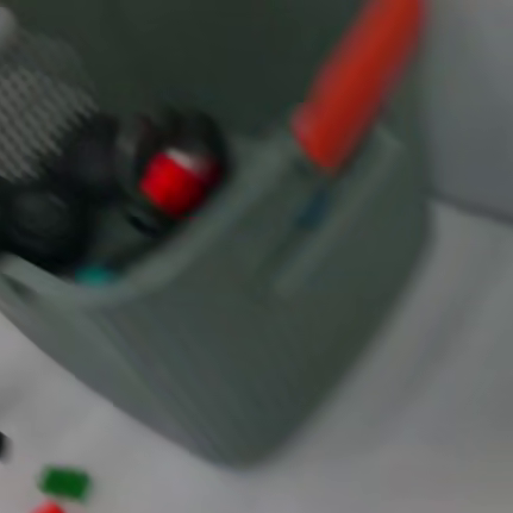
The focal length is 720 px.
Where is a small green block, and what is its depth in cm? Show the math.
Pixel: (62, 482)
Edge pixels: (40, 478), (90, 487)
Apparent size = √((90 − 40)² + (487 − 478)²) = 51 px
True size ≈ 3.3 cm
Distance = focal length × true size / apparent size = 720 × 3.3 / 51 = 46.6 cm
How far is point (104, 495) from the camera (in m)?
0.457
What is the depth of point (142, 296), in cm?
30.4
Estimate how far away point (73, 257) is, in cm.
59.1
